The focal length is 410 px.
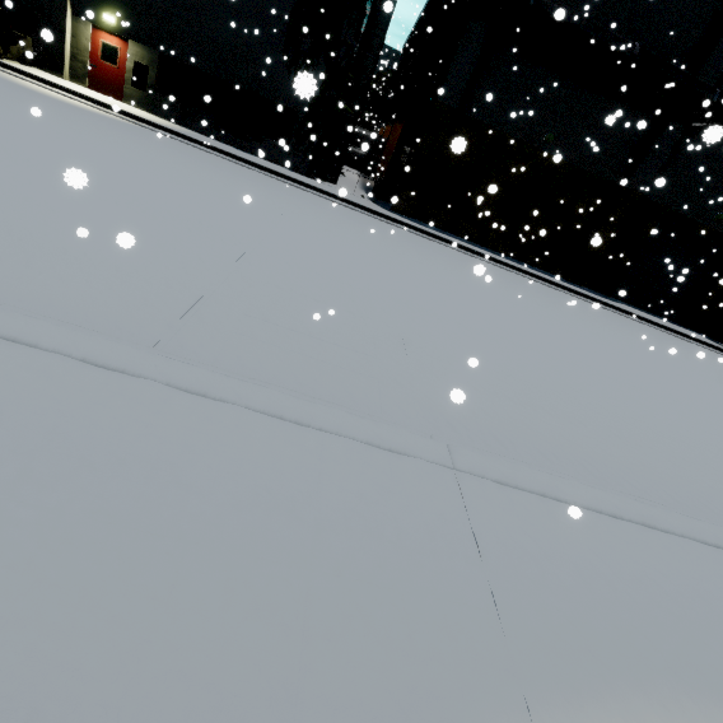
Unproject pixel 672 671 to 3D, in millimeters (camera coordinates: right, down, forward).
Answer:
(2041, 2028, 2776)

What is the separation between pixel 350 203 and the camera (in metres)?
17.3

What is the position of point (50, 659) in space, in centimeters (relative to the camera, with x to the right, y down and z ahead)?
(-125, 119, 166)

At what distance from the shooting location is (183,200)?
8.87 metres

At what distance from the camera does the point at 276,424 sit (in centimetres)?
334

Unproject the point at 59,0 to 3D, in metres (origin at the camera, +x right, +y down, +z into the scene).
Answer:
(-11.96, -14.28, 15.44)

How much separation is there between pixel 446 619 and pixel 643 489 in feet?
14.0

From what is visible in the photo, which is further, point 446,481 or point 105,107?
point 105,107

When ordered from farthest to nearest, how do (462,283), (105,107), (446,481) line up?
(105,107), (462,283), (446,481)

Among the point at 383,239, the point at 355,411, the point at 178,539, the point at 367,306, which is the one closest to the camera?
the point at 178,539

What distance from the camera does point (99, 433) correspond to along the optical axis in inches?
103

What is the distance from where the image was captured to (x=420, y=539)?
2904 millimetres

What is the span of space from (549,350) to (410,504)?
7542 mm

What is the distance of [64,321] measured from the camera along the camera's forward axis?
385 centimetres

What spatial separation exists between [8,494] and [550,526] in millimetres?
3796

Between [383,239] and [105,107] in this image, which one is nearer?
[383,239]

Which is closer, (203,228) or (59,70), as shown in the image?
(203,228)

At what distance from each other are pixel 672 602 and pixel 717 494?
3.93 meters

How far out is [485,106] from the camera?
17979 millimetres

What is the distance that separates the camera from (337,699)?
6.31ft

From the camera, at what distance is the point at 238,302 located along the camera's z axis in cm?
559

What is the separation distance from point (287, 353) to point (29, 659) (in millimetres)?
3524

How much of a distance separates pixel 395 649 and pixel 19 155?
391 inches
